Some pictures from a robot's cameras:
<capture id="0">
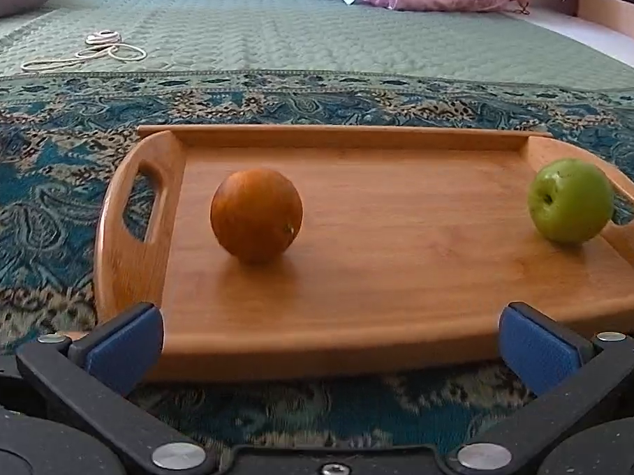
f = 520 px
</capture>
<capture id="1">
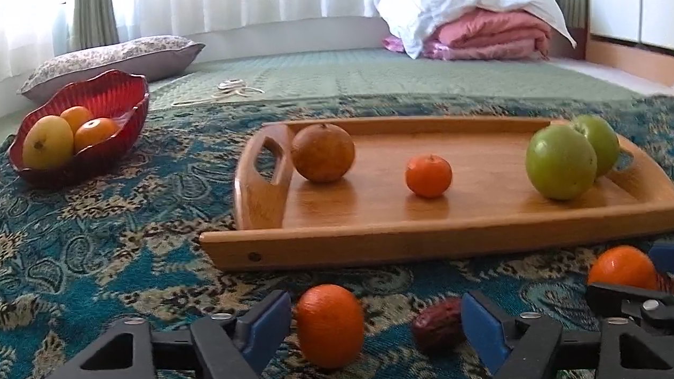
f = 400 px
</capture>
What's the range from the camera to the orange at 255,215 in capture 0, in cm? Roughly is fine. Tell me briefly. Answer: 27 cm from the camera.
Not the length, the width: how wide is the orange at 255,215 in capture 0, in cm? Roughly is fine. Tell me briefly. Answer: Approximately 5 cm.
